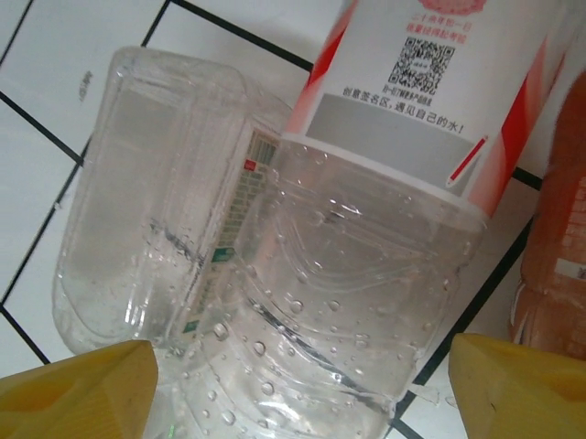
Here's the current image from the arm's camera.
**Question:** If a person looks straight into the lens, is the orange bottle at (548, 313) on their left side relative to the squarish bottle at (424, 95)?
(A) no (B) yes
**Answer:** B

**Question:** To shift a zoomed-in viewing window from the squarish bottle at (424, 95) over to the orange bottle at (548, 313), would the window move right or left?
(A) right (B) left
**Answer:** A

